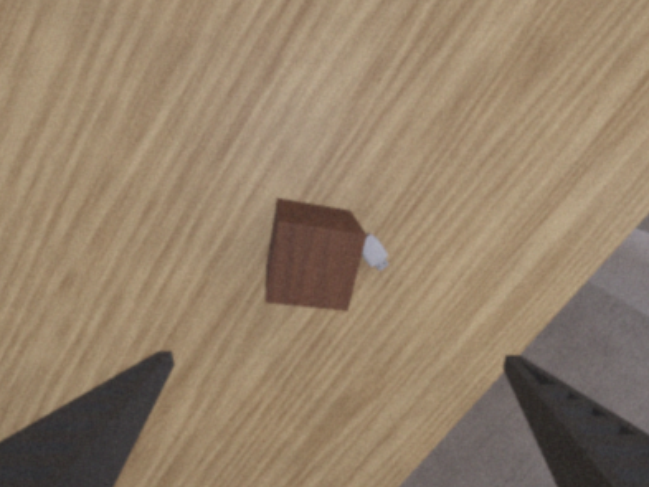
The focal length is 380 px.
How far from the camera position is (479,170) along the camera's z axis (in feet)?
0.757

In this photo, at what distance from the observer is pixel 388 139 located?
0.712 feet

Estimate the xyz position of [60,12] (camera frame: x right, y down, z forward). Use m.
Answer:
(-0.117, -0.103, 0.180)

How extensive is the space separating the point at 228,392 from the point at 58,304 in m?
0.117

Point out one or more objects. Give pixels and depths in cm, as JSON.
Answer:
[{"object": "plug", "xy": [374, 253], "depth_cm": 23.3}, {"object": "cube", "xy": [312, 256], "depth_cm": 18.9}]

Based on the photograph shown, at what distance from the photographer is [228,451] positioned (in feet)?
0.941

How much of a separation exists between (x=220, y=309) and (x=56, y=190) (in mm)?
107

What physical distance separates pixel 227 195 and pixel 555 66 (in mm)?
204

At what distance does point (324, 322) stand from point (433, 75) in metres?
0.166

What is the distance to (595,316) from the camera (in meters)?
0.599

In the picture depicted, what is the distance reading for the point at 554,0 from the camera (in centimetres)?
20.1

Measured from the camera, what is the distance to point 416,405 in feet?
0.970

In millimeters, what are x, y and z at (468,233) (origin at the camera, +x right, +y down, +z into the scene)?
(96, -7, 246)

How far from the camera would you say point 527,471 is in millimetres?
569

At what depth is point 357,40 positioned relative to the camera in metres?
0.197
